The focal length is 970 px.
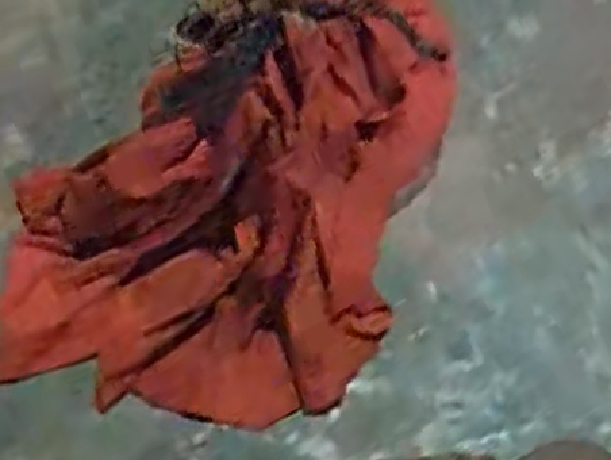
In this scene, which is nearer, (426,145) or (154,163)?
(154,163)

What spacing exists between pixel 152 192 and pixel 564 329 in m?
0.226

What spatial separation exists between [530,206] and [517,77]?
88 mm

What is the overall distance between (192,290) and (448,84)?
0.182 metres

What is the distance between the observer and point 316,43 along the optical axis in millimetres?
449

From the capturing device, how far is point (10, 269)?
532 millimetres

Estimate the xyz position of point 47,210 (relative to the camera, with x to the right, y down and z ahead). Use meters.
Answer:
(-0.138, -0.011, 0.519)

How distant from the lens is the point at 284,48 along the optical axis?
1.501ft

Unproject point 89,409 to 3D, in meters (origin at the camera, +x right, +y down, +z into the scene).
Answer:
(-0.111, 0.092, 0.503)

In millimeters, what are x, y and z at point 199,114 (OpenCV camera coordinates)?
(-52, -57, 474)

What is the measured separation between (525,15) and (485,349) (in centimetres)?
22.4

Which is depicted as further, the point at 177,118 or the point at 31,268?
the point at 31,268

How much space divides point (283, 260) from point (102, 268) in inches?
3.90

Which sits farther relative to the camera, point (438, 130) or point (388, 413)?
point (438, 130)

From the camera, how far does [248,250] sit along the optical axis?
0.496 meters

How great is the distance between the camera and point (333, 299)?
503mm

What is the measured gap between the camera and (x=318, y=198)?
1.616ft

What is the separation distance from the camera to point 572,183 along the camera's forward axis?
0.553 metres

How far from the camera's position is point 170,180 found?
0.491 metres

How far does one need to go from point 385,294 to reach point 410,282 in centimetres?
1.6

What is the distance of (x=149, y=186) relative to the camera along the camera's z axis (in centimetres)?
49.4
